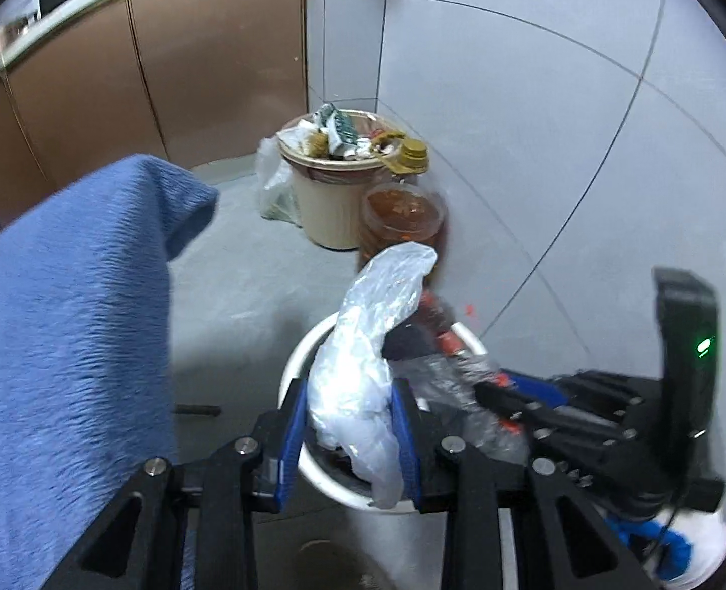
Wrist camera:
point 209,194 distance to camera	301 mm
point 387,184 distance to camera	546 mm
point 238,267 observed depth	714 mm
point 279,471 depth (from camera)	67 mm
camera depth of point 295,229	798 mm
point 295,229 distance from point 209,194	501 mm
